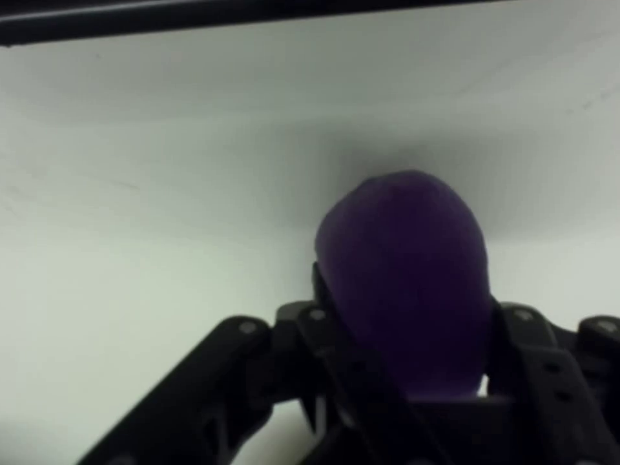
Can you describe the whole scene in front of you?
A dark purple object with a rounded end is between the black fingers of my gripper. Behind it is a plain, pale whitish surface with a soft shadow and a few faint marks. A dark bar or edge runs along the top of the view.
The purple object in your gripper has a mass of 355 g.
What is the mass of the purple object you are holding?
355 g
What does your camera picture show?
It shows a rounded, dark purple object held between black gripper fingers in front of a pale surface.
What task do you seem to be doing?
I seem to be grasping a purple object to pick it up or move it.
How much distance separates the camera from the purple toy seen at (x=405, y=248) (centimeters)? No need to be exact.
13 centimetres
